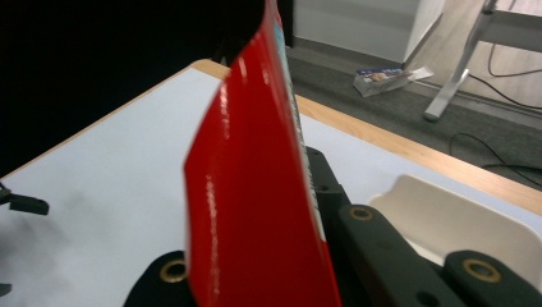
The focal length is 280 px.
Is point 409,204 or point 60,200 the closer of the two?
point 409,204

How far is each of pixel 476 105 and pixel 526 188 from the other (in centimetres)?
117.5

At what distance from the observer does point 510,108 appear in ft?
4.24

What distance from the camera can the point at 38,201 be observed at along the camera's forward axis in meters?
0.34

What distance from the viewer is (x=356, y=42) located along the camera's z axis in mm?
1647

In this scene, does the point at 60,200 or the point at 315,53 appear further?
the point at 315,53

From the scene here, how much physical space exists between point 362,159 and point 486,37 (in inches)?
48.62

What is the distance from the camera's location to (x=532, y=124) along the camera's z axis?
1.22 metres

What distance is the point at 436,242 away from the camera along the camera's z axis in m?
0.30

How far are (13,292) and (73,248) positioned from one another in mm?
69

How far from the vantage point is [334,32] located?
1.69 meters

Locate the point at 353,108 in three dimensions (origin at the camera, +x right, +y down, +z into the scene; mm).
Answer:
(411, -224, 1377)

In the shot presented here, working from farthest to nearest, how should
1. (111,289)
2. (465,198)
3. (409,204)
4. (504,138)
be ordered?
(504,138) → (111,289) → (409,204) → (465,198)

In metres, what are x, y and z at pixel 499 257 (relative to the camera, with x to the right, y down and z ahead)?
(0.214, 0.098, 0.258)

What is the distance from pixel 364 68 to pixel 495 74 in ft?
2.17

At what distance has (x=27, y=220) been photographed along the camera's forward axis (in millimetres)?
391

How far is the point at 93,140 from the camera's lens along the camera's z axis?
491 mm

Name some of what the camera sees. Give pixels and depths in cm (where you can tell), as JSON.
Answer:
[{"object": "bag", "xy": [256, 192]}, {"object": "tray", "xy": [448, 224], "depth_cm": 27.8}]
